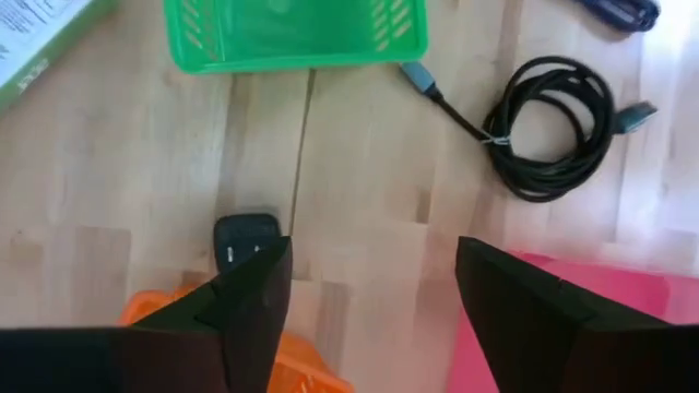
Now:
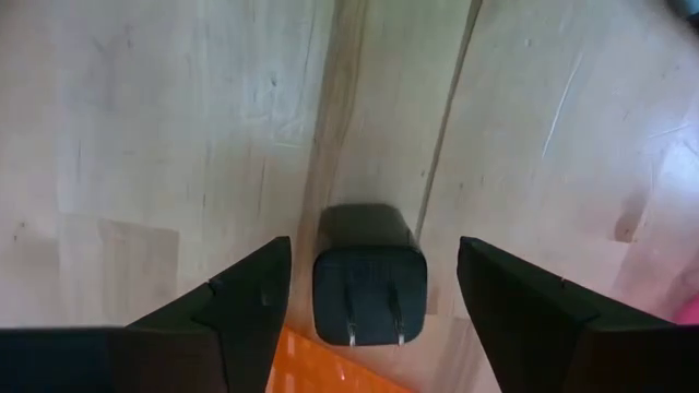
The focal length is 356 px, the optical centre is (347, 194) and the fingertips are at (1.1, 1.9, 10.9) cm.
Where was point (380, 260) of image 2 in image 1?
[252, 223]
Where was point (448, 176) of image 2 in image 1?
[306, 187]
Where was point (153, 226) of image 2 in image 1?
[113, 228]
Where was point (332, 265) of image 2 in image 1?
[224, 227]
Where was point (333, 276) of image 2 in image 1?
[225, 234]
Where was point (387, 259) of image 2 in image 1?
[256, 223]
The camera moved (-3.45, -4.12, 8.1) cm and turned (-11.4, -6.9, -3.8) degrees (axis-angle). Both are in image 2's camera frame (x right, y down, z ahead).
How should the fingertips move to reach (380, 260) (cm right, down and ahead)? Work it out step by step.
Same point in image 1: (252, 223)
Lens distortion: small
With the camera's turn undone = (252, 223) rotated by (11.4, 6.9, 3.8) degrees = (297, 147)
Disparity in y = 147 − 260 = -113 px
Pixels from centre = 147 − 194 = -47 px
Depth = (focal length × move down − pixels from centre × move ahead) ÷ disparity = (356 × (-4.12) − (-47) × 8.1) ÷ (-113) = (-1466.72 − (-380.7)) ÷ (-113) = -1086.02 ÷ (-113) = 9.6 cm
Right of the camera = (x − centre x) × depth ÷ focal length = (380 − 347) × 9.6 ÷ 356 = 0.9 cm
Down from the camera = (y − centre y) × depth ÷ focal length = (260 − 194) × 9.6 ÷ 356 = 1.8 cm
From the fingertips = (right, down, depth) − fingertips = (0.9, 1.8, 9.6) − (1.1, 1.9, 10.9) = (-0.2, -0.1, -1.3) cm
Between the fingers? yes
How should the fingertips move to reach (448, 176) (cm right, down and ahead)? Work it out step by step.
Same point in image 1: (306, 187)
Lens distortion: small
With the camera's turn undone = (306, 187) rotated by (11.4, 6.9, 3.8) degrees = (352, 114)
Disparity in x = 352 − 448 = -96 px
Pixels from centre = 352 − 347 = 5 px
Depth = (focal length × move right − pixels from centre × move ahead) ÷ disparity = (356 × (-3.45) − 5 × 8.1) ÷ (-96) = (-1228.2 − 40.5) ÷ (-96) = -1268.7 ÷ (-96) = 13.2 cm
Right of the camera = (x − centre x) × depth ÷ focal length = (448 − 347) × 13.2 ÷ 356 = 3.7 cm
Down from the camera = (y − centre y) × depth ÷ focal length = (176 − 194) × 13.2 ÷ 356 = -0.7 cm
From the fingertips = (right, down, depth) − fingertips = (3.7, -0.7, 13.2) − (1.1, 1.9, 10.9) = (2.6, -2.6, 2.3) cm
Between the fingers? no
